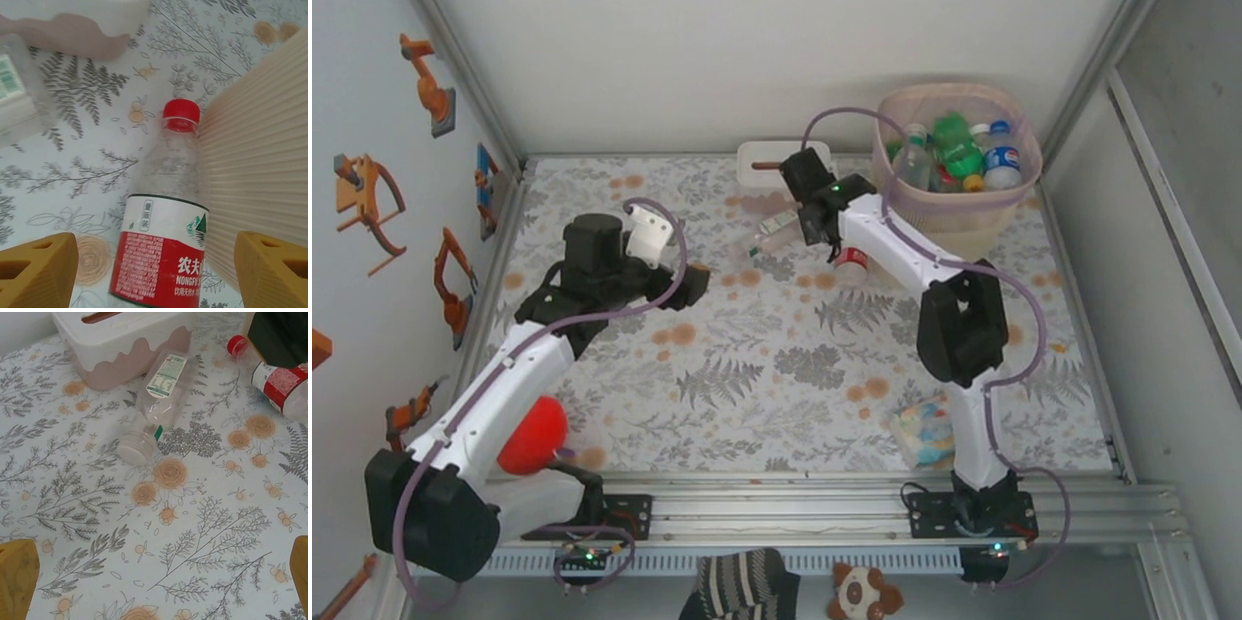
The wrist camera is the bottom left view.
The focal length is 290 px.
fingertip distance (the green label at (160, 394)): 10.8in.
